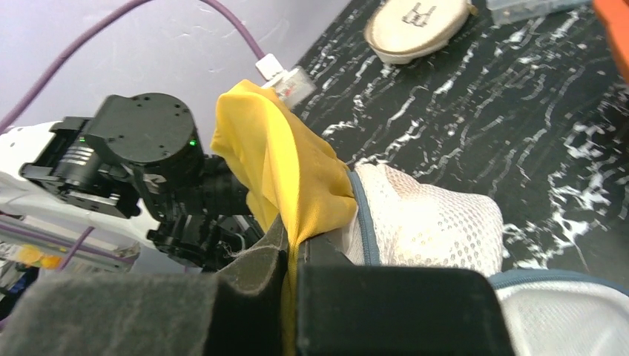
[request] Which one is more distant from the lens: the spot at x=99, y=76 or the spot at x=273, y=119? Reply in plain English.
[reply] As for the spot at x=99, y=76 and the spot at x=273, y=119, the farther away is the spot at x=99, y=76.
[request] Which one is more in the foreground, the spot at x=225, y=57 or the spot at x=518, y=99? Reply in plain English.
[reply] The nearer to the camera, of the spot at x=225, y=57 and the spot at x=518, y=99, is the spot at x=518, y=99.
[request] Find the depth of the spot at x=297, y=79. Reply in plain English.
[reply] The spot at x=297, y=79 sits 25.8 cm from the camera.
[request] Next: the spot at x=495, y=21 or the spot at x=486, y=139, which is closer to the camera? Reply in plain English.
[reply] For the spot at x=495, y=21 versus the spot at x=486, y=139, closer to the camera is the spot at x=486, y=139.
